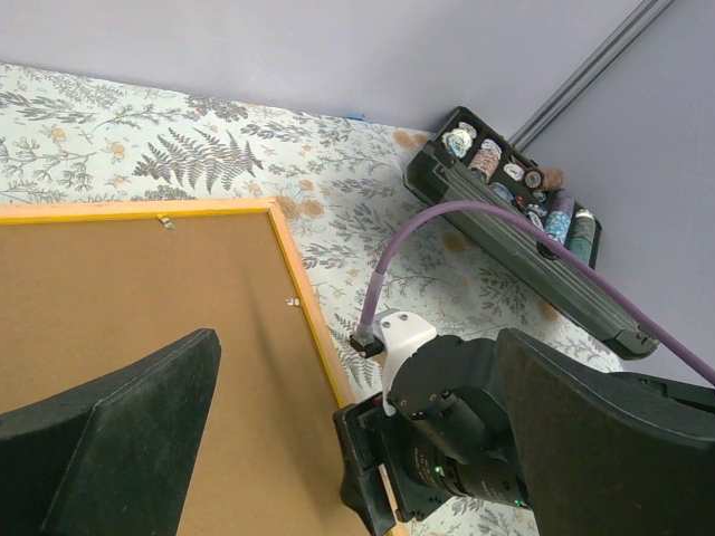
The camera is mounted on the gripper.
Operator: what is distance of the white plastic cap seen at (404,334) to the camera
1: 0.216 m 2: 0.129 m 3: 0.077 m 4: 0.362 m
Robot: 4
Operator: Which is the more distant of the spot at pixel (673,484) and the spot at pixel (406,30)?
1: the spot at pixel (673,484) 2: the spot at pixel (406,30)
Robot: 2
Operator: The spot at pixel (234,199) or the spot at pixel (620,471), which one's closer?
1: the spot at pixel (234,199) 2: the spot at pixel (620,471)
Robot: 2
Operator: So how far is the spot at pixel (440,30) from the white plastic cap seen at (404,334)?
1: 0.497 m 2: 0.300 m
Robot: 1
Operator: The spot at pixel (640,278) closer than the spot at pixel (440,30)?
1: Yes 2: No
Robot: 2
